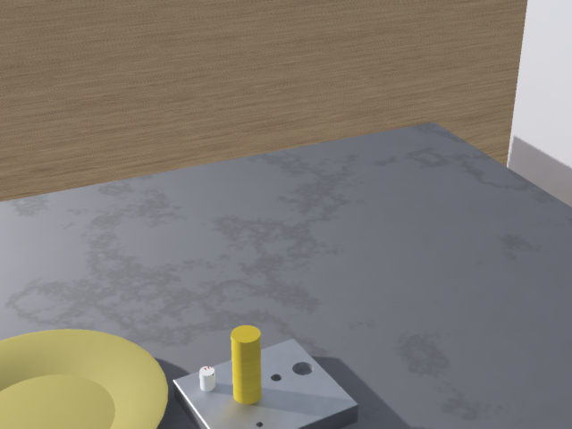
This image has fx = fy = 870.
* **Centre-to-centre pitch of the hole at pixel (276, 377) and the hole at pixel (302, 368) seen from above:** 0.8 in
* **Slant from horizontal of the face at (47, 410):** 0 deg
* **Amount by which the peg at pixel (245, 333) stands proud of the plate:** 1.9 in
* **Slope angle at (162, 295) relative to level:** 0 deg
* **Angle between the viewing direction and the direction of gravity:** 62 deg
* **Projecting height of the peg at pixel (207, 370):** 0.5 in
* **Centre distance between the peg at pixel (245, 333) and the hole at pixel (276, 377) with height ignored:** 1.0 in
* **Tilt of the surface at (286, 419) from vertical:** 90 deg
